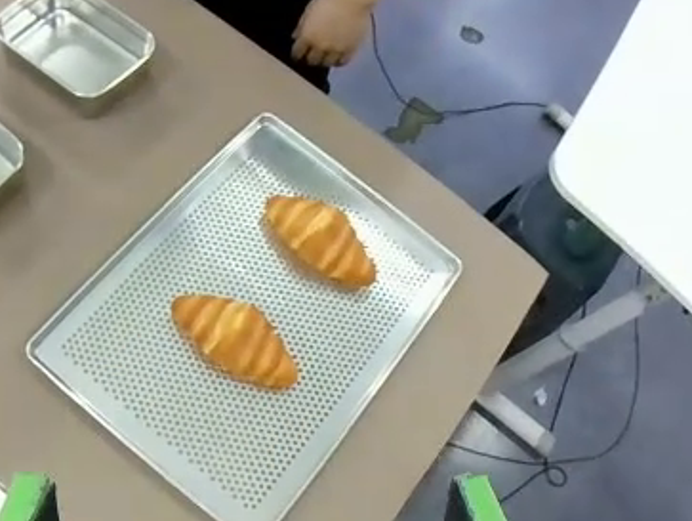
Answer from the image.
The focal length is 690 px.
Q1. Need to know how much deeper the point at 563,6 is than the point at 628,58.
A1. The point at 563,6 sits 140.4 centimeters further back.

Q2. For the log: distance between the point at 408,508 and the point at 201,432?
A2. They're about 107.2 centimeters apart.

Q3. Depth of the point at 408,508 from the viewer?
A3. Estimated at 159.6 centimeters.

